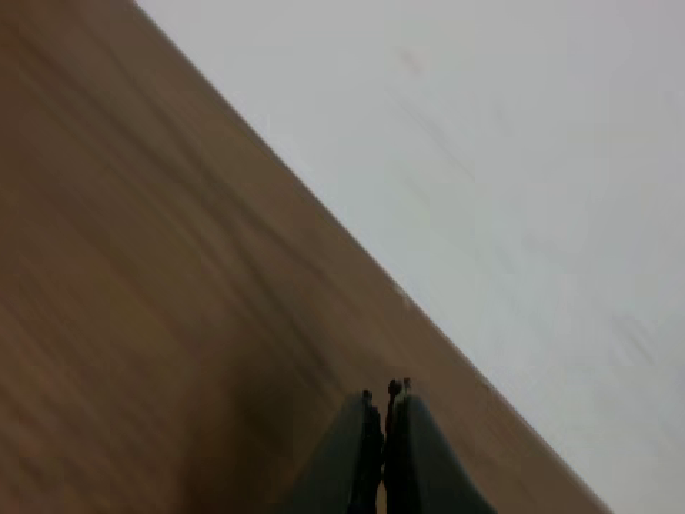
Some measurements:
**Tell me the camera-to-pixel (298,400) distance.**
33.4 cm

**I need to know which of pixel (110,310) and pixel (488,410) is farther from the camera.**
Pixel (488,410)

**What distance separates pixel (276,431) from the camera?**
31.2 cm

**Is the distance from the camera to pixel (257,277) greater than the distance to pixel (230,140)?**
No

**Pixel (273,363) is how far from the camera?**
34.0 cm

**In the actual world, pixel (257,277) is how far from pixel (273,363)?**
7.3 cm

